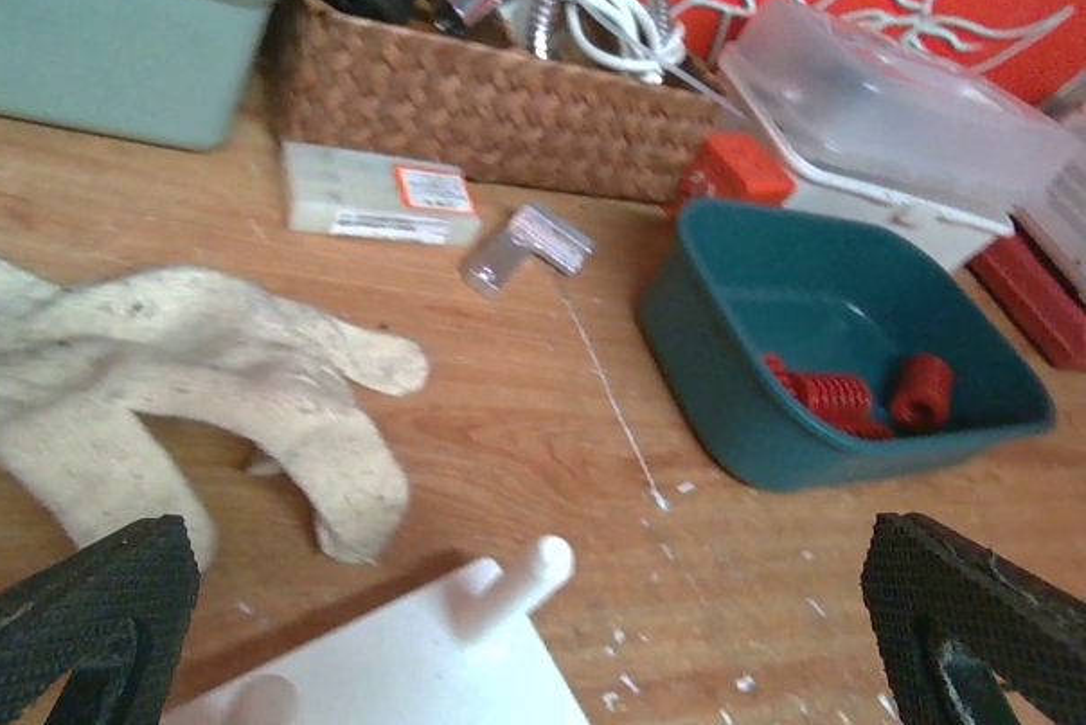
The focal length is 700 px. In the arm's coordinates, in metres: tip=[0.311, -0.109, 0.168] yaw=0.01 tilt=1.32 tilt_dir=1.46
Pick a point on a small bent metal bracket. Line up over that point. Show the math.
Small bent metal bracket: at (536, 231)
Spot straight below the gripper: below the picture
Offset right in the picture ≈ 0.064 m
Offset up in the picture ≈ 0.273 m
Picture right, in the arm's axes = (cos(yaw), sin(yaw)) = (cos(0.01), sin(0.01)) = (1.000, 0.010)
Picture up, in the arm's axes = (-sin(yaw), cos(yaw)) = (-0.010, 1.000)
Move = offset right × picture right + offset up × picture up = 0.064 × (1.000, 0.010) + 0.273 × (-0.010, 1.000) = (0.061, 0.274) m
Goal = tip + move = (0.311, -0.109) + (0.061, 0.274) = (0.372, 0.165) m
Distance to move = √(0.061² + 0.274²) = 0.281 m
Already lined up (within 0.02 m)? 0.281 ≥ 0.02, so no
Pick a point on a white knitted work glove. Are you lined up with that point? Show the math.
White knitted work glove: at (49, 369)
Spot straight below the gripper: below the picture
Offset right in the picture ≈ -0.109 m
Offset up in the picture ≈ 0.101 m
Picture right, in the arm's axes = (cos(yaw), sin(yaw)) = (cos(0.01), sin(0.01)) = (1.000, 0.010)
Picture up, in the arm's axes = (-sin(yaw), cos(yaw)) = (-0.010, 1.000)
Move = offset right × picture right + offset up × picture up = -0.109 × (1.000, 0.010) + 0.101 × (-0.010, 1.000) = (-0.110, 0.100) m
Goal = tip + move = (0.311, -0.109) + (-0.110, 0.100) = (0.201, -0.009) m
Distance to move = √((-0.110)² + 0.100²) = 0.149 m
Lined up (within 0.02 m)? 0.149 ≥ 0.02, so no
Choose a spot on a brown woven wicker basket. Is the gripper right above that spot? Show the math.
Brown woven wicker basket: at (513, 117)
Spot straight below the gripper: below the picture
Offset right in the picture ≈ 0.030 m
Offset up in the picture ≈ 0.305 m
Picture right, in the arm's axes = (cos(yaw), sin(yaw)) = (cos(0.01), sin(0.01)) = (1.000, 0.010)
Picture up, in the arm's axes = (-sin(yaw), cos(yaw)) = (-0.010, 1.000)
Move = offset right × picture right + offset up × picture up = 0.030 × (1.000, 0.010) + 0.305 × (-0.010, 1.000) = (0.027, 0.305) m
Goal = tip + move = (0.311, -0.109) + (0.027, 0.305) = (0.338, 0.196) m
Distance to move = √(0.027² + 0.305²) = 0.306 m
Lined up (within 0.02 m)? 0.306 ≥ 0.02, so no
